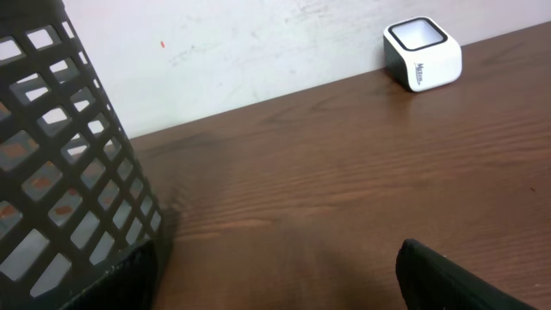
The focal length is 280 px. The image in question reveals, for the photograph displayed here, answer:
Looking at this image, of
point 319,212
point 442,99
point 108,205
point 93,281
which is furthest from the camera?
point 442,99

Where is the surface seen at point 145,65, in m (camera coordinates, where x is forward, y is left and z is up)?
(0.553, 0.263, 0.179)

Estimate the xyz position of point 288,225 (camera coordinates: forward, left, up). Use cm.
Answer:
(30.4, -1.2, -7.6)

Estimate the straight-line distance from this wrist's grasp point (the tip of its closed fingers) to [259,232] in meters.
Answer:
0.219

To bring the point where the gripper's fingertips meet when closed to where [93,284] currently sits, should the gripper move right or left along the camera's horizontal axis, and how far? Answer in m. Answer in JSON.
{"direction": "left", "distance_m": 0.042}

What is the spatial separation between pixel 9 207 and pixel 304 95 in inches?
19.08

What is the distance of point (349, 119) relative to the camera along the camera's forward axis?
1.457 ft

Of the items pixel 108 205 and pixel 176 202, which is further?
pixel 176 202

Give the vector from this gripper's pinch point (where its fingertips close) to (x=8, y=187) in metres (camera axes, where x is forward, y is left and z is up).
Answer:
(0.052, 0.142, 0.016)

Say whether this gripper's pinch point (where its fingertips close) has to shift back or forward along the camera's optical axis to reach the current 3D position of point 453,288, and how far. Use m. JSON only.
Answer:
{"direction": "back", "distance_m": 0.029}

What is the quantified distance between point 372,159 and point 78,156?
0.305 metres

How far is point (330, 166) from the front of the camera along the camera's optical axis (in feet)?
1.198

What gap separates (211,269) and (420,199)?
0.740 ft

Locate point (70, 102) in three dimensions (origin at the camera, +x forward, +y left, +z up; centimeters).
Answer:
(19.9, 14.9, 3.8)

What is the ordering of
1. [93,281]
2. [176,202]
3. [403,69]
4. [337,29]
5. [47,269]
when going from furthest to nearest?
[337,29] → [403,69] → [176,202] → [47,269] → [93,281]

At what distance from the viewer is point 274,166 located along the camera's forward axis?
399 mm

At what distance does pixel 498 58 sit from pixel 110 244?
61.5 cm

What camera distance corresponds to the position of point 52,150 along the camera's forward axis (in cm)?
17.7

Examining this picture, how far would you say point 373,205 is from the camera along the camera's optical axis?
0.968 feet

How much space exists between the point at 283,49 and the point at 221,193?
31.7cm

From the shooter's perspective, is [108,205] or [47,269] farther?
[108,205]

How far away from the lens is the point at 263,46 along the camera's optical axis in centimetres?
53.9

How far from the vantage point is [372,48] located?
21.57 inches

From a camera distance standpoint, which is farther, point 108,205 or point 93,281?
point 108,205

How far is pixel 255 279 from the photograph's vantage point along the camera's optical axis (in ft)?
0.859

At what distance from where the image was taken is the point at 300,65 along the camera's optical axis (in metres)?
0.563

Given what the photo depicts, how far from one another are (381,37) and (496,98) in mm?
236
